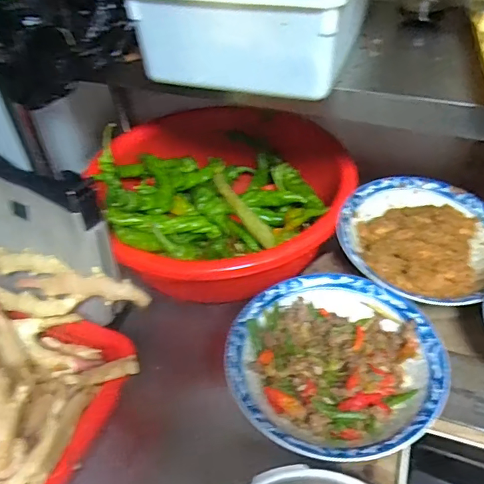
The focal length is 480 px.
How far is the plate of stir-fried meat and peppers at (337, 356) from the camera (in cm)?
50.3
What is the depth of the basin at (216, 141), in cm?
75.4
